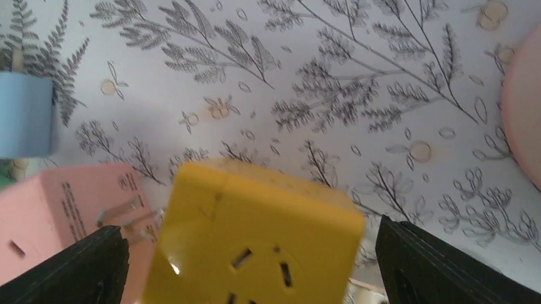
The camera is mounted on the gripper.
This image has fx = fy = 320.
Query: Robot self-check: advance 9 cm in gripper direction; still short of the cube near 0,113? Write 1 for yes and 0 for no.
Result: 0
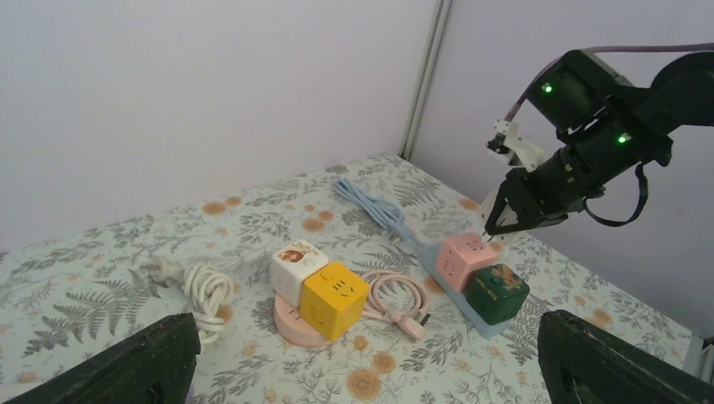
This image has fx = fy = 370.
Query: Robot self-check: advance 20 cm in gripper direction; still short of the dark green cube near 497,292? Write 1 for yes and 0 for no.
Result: 1
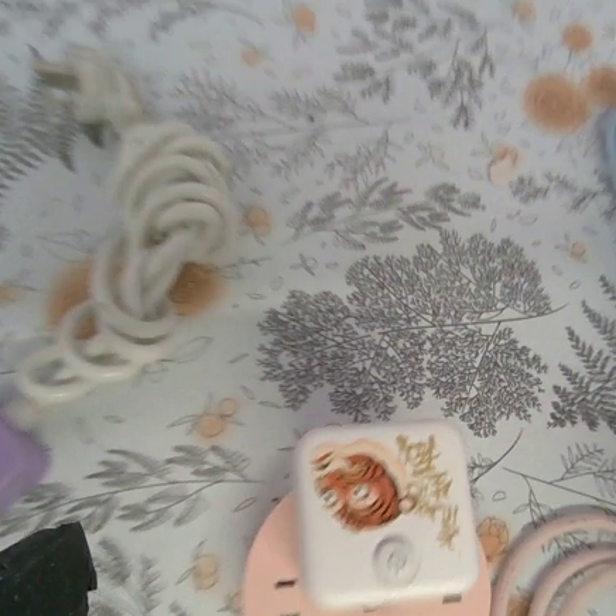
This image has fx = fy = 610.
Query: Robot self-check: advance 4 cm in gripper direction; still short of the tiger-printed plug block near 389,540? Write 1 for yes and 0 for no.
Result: 1
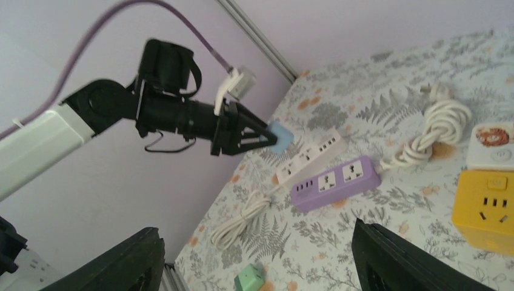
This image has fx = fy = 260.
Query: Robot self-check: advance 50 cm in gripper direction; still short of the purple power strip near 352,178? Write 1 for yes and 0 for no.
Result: 0
